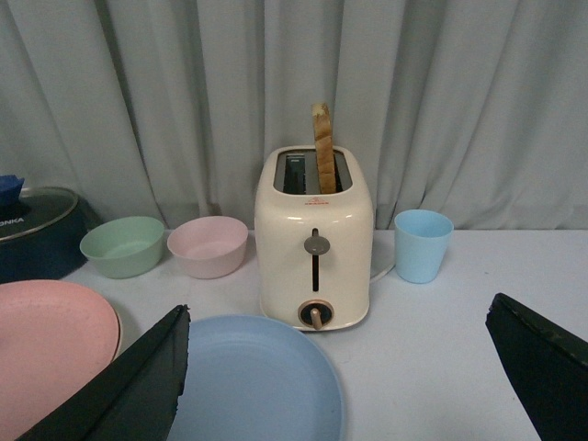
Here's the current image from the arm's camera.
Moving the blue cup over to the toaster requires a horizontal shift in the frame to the left.
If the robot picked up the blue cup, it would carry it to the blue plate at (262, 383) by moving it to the left in the frame.
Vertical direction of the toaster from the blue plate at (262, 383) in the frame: up
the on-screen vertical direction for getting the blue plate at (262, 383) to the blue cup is up
